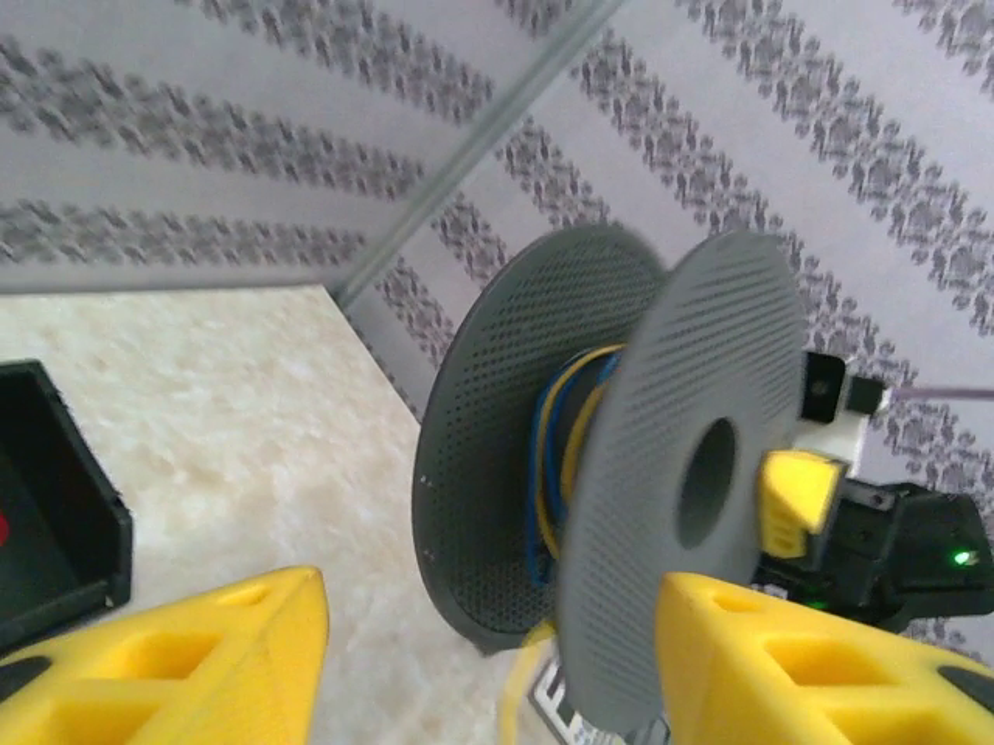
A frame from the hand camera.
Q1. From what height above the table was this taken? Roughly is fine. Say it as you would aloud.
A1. Forty-eight centimetres

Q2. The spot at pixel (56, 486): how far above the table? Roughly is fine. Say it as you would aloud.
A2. Four centimetres

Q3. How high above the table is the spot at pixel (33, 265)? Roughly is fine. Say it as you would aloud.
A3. Three centimetres

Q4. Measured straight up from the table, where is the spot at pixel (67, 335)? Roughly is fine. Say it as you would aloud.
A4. Zero centimetres

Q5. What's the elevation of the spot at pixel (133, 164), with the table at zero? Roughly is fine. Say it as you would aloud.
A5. Sixteen centimetres

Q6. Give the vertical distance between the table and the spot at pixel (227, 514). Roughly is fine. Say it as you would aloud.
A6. Zero centimetres

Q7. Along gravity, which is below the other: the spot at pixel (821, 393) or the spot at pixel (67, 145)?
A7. The spot at pixel (67, 145)

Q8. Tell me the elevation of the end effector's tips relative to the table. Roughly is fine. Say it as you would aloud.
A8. Forty-two centimetres

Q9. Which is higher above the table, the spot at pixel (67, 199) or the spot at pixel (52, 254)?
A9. The spot at pixel (67, 199)

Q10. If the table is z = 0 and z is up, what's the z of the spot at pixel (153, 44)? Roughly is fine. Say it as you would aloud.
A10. Twenty-seven centimetres

